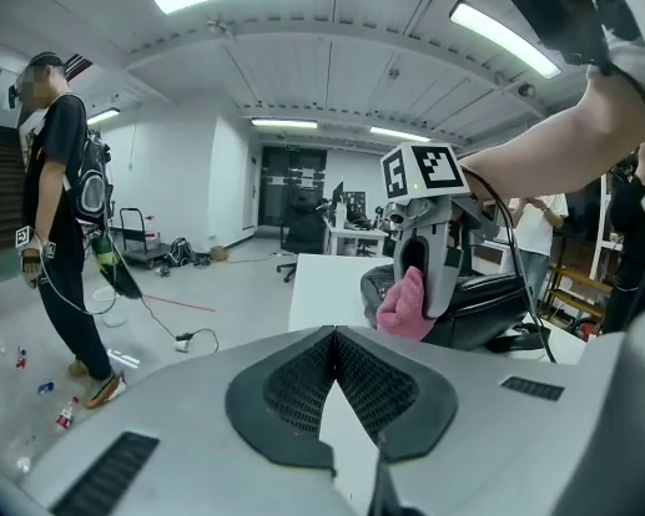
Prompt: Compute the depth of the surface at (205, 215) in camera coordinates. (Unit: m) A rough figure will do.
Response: I'd estimate 2.72 meters.

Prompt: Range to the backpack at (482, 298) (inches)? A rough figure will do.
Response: Depth: 8 inches.

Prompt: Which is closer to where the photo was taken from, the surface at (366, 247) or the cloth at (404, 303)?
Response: The cloth at (404, 303) is nearer.

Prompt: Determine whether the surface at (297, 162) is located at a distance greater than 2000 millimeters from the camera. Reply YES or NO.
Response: YES.

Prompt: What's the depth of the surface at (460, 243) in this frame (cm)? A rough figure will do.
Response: 17 centimeters from the camera.

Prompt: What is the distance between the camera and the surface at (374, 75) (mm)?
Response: Roughly 1807 millimeters from the viewpoint.

